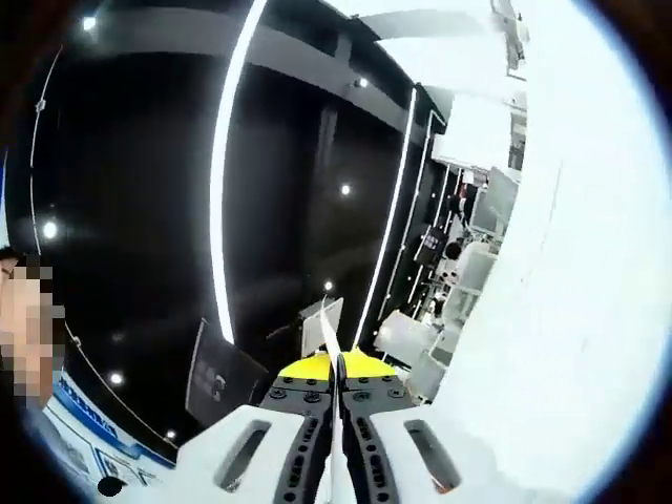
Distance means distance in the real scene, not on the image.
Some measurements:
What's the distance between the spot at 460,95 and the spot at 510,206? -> Approximately 1.560 metres.
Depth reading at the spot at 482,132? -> Approximately 1.411 metres.
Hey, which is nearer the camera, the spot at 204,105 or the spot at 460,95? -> The spot at 204,105.
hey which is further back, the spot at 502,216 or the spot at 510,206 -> The spot at 502,216.
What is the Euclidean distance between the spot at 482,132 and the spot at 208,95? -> Approximately 2.228 metres.
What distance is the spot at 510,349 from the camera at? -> Approximately 0.293 metres.
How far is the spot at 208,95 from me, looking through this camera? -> Approximately 1.072 metres.
